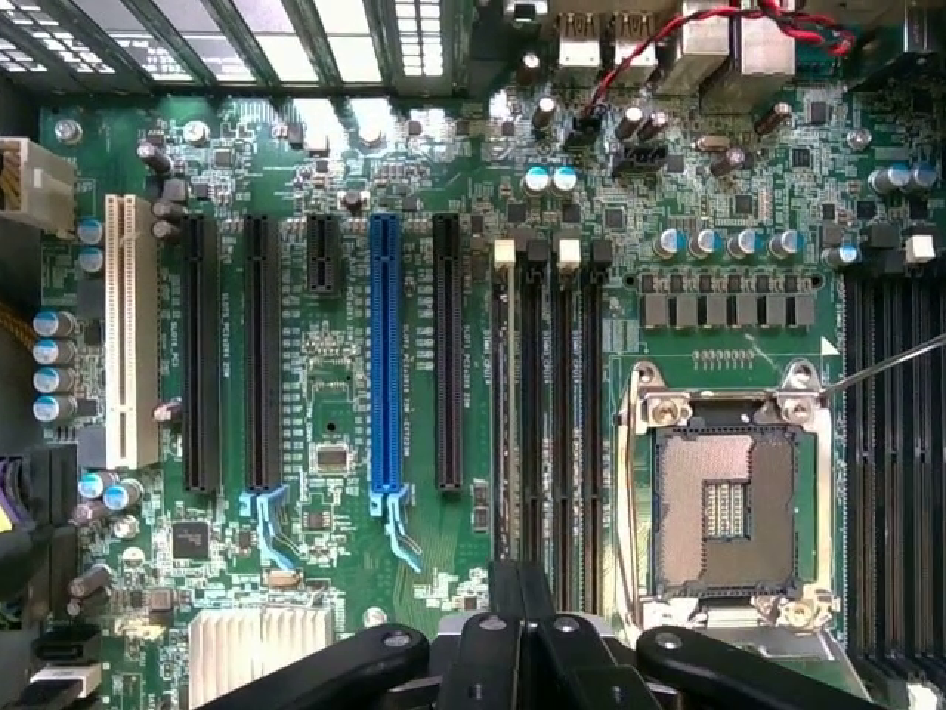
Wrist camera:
Ignore everything else; how wide is the chip socket located at (725, 536)? In centimetres, please. Answer in a sentence.
Answer:
In reality, the chip socket located at (725, 536) is 4.9 centimeters wide.
For this image, determine the depth of the chip socket located at (725, 536). In centimetres, please. Answer in a sentence.
Answer:
The chip socket located at (725, 536) sits 20.2 centimeters from the camera.
